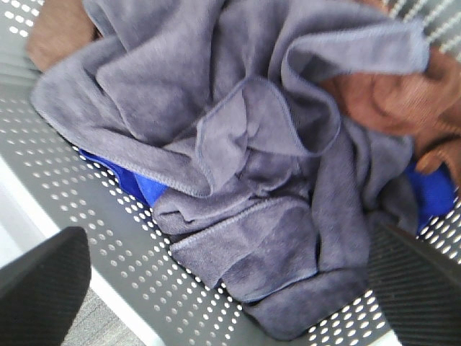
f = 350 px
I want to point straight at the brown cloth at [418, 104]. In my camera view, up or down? up
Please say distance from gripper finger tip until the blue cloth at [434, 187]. 19.6 centimeters
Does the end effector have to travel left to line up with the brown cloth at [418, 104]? no
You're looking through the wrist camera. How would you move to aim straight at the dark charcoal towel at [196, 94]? left: 2.5 centimeters and up: 1.6 centimeters
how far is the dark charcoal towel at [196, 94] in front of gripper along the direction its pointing 19.8 centimeters
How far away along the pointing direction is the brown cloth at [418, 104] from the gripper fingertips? 12.0 centimeters
